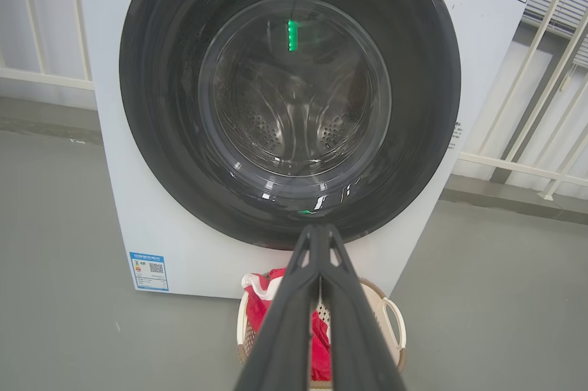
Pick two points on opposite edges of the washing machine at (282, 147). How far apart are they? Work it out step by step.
Physical size ≈ 61.9 cm
Edge pixels: (105, 147), (460, 147)
Size in pixels = 460 - 105 = 355 px
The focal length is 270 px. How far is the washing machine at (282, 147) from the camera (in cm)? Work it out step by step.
Depth = focal length · physical size / size in pixels = 270 · 61.9 / 355 = 47.1 cm
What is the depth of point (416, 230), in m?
0.574
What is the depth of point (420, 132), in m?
0.431
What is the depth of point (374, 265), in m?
0.621
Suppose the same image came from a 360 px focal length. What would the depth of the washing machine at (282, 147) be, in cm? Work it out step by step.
Depth = focal length · physical size / size in pixels = 360 · 61.9 / 355 = 62.8 cm
